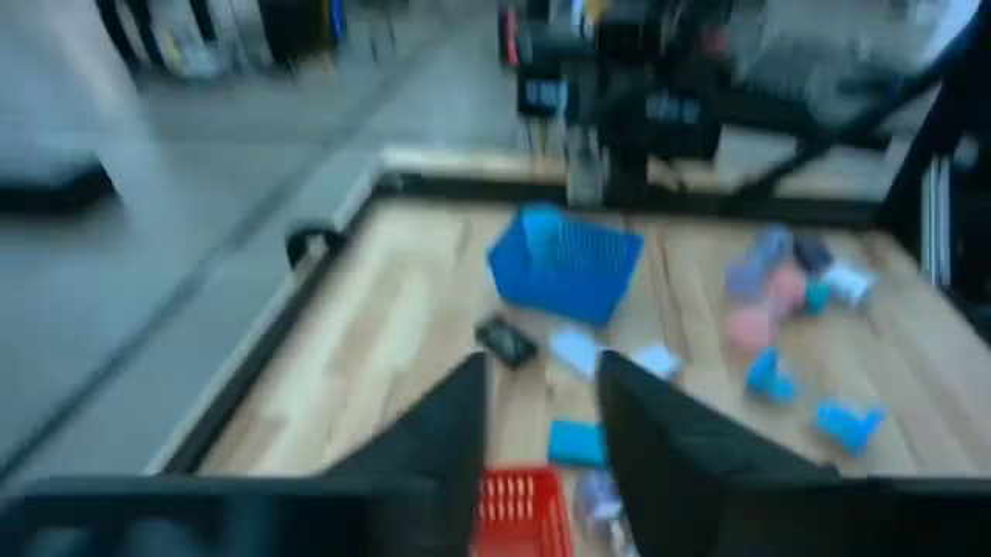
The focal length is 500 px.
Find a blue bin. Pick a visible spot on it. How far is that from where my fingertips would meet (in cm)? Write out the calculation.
Where the fingertips would meet: at (546, 370), depth ≈ 11.0 cm
Blue bin: at (573, 285), depth ≈ 52.8 cm
Forward = object depth - fingertip depth = 52.8 - 11.0 = 41.8 cm
Right of the fingertips ≈ 6.7 cm
Down from the fingertips ≈ -1.7 cm
Straight-line distance = √(forward² + right² + down²) = √(41.8² + 6.7² + (-1.7)²) = 42.4 cm
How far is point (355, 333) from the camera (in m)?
0.533
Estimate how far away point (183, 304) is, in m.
1.888
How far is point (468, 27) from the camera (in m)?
5.128
